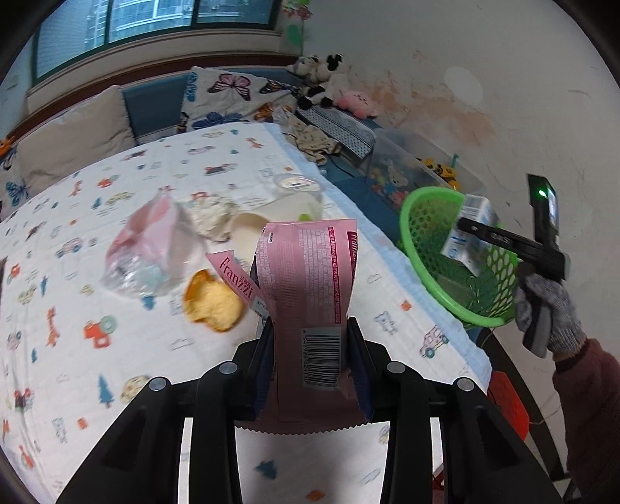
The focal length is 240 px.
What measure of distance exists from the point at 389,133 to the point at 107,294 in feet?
3.387

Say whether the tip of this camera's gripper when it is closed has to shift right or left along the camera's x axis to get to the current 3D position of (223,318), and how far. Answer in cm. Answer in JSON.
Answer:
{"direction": "left", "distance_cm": 7.2}

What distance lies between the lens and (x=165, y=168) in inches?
12.97

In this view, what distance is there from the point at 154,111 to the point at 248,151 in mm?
861

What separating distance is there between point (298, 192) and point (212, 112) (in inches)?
37.45

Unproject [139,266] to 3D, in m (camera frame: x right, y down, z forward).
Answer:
(-0.162, 0.003, 0.187)

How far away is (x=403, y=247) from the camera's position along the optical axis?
1.000 feet

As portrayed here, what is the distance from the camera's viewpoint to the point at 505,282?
13.05 inches

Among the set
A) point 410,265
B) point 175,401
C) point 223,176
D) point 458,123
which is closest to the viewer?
point 175,401

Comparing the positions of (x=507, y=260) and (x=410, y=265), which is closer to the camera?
(x=410, y=265)

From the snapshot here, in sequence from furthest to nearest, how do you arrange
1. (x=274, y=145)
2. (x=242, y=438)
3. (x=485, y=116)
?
(x=485, y=116) → (x=274, y=145) → (x=242, y=438)

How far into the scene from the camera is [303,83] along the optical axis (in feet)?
3.583

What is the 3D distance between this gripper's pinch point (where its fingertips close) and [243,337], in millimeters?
97

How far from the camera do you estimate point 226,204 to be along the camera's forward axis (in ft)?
0.755

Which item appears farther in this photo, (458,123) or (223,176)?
(458,123)

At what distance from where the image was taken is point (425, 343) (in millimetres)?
231

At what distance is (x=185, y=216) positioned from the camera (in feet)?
0.730

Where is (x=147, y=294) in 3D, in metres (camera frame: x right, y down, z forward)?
(-0.164, 0.031, 0.202)

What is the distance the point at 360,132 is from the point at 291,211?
0.929 m

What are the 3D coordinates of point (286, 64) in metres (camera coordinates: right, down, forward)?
(-0.149, -1.337, 1.183)

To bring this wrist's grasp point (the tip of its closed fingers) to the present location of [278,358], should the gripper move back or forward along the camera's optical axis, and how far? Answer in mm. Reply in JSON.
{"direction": "back", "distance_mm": 20}

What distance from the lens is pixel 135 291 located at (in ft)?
0.651

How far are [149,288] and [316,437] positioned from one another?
0.208 m

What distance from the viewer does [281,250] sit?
106 millimetres

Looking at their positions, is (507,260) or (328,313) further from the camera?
(507,260)

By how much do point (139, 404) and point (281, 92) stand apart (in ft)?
4.297

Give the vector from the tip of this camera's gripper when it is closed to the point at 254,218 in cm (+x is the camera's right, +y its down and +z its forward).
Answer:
(-5.1, -7.7, 8.5)
